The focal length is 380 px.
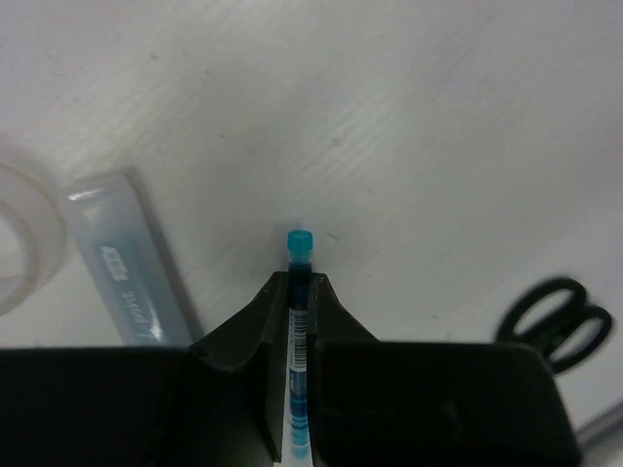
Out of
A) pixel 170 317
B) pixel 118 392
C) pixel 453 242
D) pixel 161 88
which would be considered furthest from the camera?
pixel 453 242

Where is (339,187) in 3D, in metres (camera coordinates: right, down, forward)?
(0.009, -0.019, 0.144)

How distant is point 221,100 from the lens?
0.408 ft

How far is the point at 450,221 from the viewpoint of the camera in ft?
0.519

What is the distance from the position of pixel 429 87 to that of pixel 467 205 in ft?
0.168

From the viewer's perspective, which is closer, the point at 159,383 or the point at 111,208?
the point at 159,383

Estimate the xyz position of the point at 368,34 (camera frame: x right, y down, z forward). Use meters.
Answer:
(0.018, -0.067, 0.124)

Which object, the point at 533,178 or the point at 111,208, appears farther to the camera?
the point at 533,178

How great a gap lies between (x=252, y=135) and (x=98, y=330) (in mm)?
99

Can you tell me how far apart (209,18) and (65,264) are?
0.099m

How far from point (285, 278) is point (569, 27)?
13.5 centimetres

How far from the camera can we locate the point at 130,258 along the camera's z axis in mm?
127

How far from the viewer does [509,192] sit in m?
0.157

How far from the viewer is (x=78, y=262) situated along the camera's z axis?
0.453 feet

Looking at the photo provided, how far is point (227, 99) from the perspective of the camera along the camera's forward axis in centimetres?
12.5

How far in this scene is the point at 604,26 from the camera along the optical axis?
0.447 ft

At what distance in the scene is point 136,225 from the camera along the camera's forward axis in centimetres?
12.7

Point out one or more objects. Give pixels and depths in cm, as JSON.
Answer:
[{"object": "blue pen", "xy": [300, 245], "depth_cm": 13.7}]
